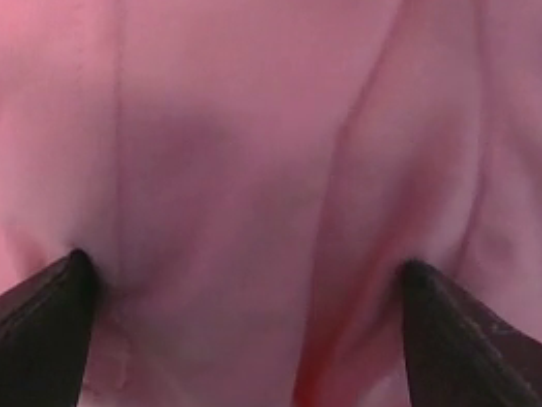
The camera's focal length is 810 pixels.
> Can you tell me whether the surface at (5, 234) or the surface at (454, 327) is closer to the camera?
the surface at (454, 327)
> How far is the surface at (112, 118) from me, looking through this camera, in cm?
approx. 13.3 centimeters
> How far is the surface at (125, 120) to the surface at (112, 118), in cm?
approx. 0.2 centimeters
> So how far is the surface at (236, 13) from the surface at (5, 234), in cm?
approx. 5.8 centimeters
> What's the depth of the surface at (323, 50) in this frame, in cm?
approx. 13.0 centimeters
